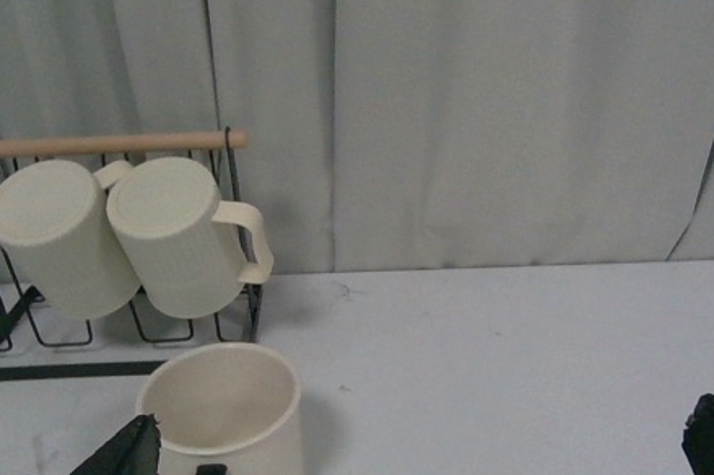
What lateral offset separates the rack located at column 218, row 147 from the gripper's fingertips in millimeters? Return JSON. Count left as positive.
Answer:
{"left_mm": 103}
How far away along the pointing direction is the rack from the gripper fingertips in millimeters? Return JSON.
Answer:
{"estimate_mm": 390}
